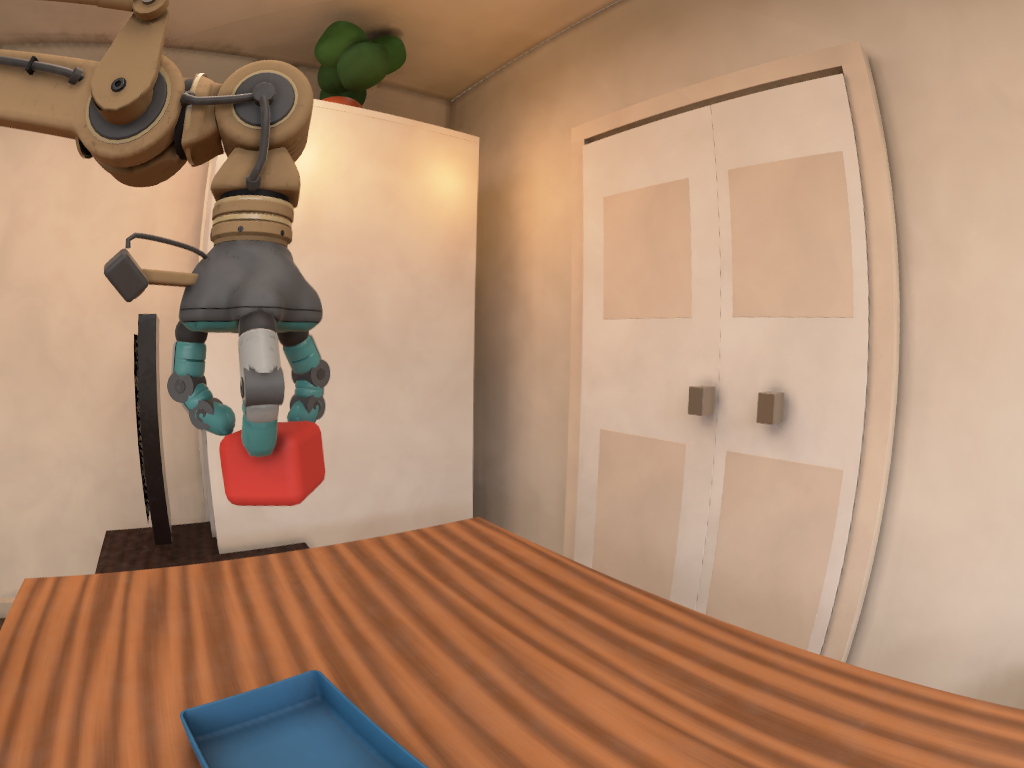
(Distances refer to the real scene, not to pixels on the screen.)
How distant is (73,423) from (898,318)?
9.745 feet

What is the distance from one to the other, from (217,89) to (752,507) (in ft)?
4.784

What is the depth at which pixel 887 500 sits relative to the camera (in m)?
1.056

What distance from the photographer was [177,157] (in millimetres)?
278

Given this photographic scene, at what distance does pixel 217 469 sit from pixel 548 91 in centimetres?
203.9

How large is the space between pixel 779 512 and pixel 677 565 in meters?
0.408

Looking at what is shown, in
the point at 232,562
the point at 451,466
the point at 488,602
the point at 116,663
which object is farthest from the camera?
the point at 451,466

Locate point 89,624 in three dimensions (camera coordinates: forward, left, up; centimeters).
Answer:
(50.1, 62.0, -35.3)

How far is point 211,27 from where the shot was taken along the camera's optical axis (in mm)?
1614

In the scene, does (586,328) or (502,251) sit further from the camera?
(502,251)

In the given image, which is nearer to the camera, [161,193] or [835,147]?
[835,147]

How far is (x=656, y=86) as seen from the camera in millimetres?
1576

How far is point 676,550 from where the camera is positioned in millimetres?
1498

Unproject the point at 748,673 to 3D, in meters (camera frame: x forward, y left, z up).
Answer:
(0.523, -0.300, -0.368)

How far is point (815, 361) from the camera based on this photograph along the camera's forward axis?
3.746ft

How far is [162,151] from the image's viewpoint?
27.2cm

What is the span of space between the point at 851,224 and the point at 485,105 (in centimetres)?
200.7

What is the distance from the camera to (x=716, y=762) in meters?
0.377

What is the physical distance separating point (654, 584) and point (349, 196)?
1.714m

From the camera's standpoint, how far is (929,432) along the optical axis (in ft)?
3.177

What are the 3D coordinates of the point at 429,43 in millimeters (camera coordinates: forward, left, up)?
(2031, 395, 1632)

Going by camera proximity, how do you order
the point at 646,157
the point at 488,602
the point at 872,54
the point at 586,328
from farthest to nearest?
the point at 586,328 → the point at 646,157 → the point at 872,54 → the point at 488,602

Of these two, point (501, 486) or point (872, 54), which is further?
point (501, 486)
